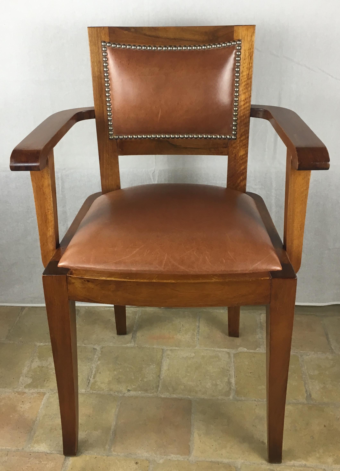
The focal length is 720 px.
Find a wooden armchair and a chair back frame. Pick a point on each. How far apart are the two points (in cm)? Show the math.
Wooden armchair: at (171, 217), depth ≈ 157.4 cm
Chair back frame: at (172, 144), depth ≈ 177.6 cm
Offset in the image plane ≈ 18.5 cm
Depth offset = 177.6 − 157.4 = 20.2 cm
Distance = √(offset in the image plane² + depth offset²) = √(18.5² + 20.2²) = 27.4 cm
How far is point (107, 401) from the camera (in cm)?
183.0
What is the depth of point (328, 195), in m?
2.076
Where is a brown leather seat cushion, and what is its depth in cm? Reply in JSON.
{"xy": [173, 232], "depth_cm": 151.9}
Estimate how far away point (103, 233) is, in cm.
153.1
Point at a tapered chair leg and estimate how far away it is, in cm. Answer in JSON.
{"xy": [278, 360], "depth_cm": 154.5}
